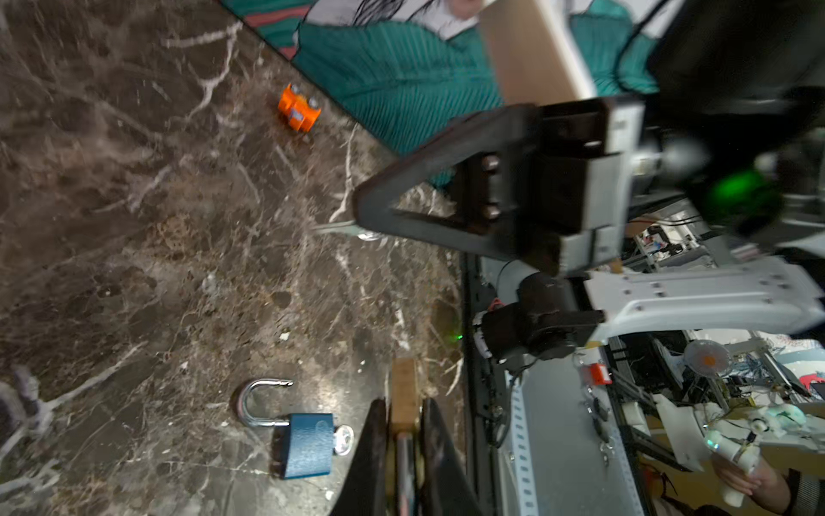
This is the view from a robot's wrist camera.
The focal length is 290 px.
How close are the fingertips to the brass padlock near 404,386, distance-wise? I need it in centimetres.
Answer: 1.4
